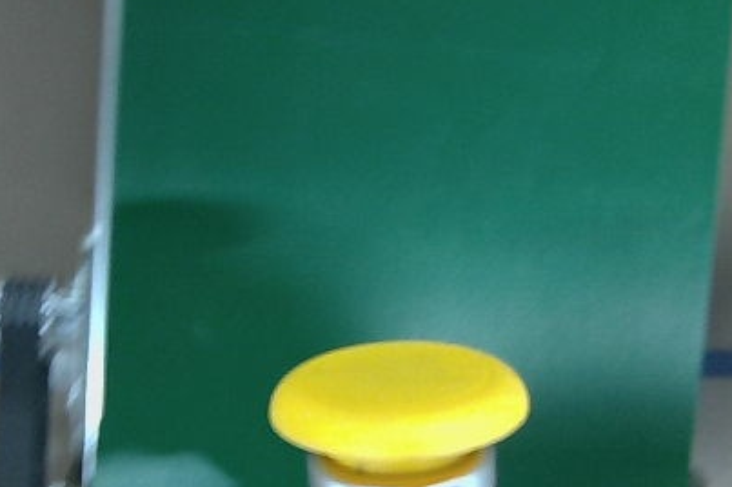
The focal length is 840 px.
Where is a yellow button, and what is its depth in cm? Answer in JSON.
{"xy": [395, 406], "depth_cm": 12.9}
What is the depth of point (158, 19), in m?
0.181
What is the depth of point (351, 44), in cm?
19.0
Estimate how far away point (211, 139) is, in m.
0.186
